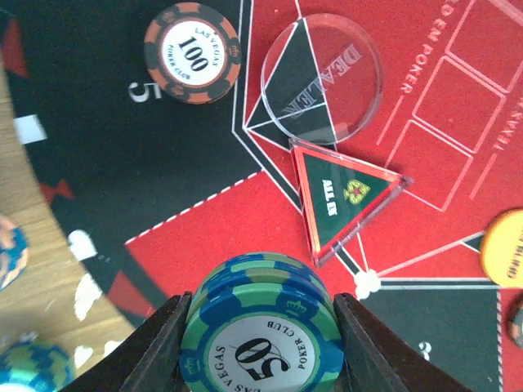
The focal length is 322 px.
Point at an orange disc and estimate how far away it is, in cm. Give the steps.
Location: (509, 247)
Endpoints: (501, 213), (501, 286)
Size in pixels = 286 - 213 = 73 px
Actual size: about 4.5 cm
Depth = focal length * actual size / size in pixels = 322 * 4.5 / 73 = 19.8 cm
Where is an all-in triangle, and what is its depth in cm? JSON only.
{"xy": [348, 197], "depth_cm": 16.8}
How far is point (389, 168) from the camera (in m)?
0.174
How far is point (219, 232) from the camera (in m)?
0.165
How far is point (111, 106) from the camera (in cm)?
14.8
